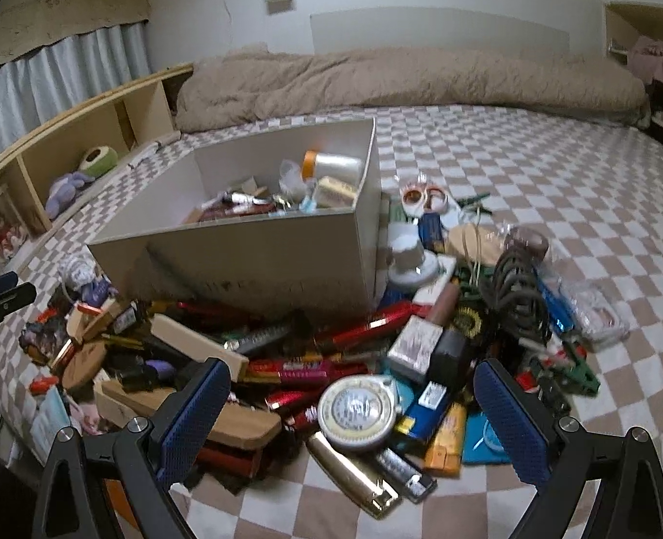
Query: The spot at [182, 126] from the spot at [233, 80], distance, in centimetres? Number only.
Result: 27.6
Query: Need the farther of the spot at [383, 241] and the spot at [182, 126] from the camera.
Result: spot at [182, 126]
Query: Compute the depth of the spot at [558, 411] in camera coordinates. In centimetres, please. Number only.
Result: 14.2
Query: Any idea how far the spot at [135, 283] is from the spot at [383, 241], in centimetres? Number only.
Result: 28.6
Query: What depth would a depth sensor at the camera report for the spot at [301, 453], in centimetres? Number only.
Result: 17.8
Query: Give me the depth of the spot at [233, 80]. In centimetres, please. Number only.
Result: 93.2
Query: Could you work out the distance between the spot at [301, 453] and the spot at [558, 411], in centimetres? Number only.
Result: 18.1
